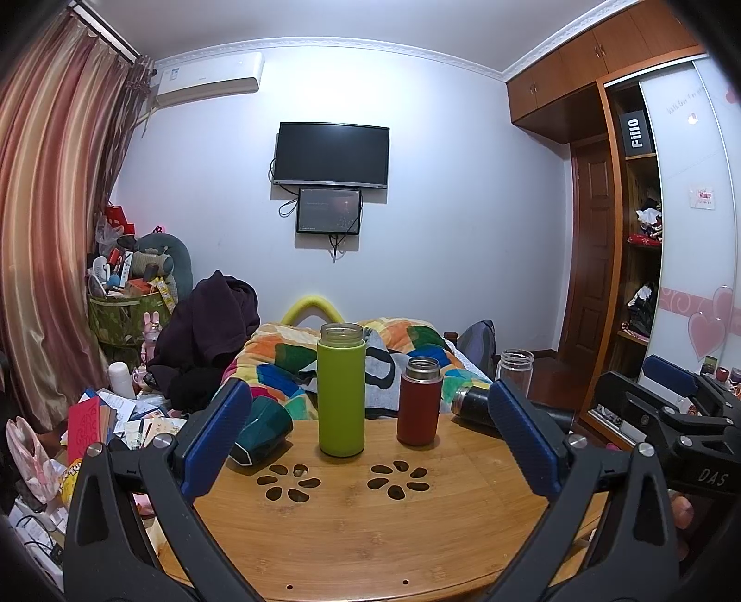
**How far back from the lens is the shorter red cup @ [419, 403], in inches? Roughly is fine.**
Its depth is about 15 inches.

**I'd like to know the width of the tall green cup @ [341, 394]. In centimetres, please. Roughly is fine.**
6 centimetres or so.

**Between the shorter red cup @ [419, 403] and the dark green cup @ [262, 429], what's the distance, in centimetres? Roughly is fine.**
It comes to 21 centimetres.

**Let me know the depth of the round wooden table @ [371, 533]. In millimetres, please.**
That's 215 millimetres.

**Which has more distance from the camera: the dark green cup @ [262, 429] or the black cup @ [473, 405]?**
The black cup, it's more distant.

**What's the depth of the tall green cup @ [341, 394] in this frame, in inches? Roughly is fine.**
13 inches from the camera.

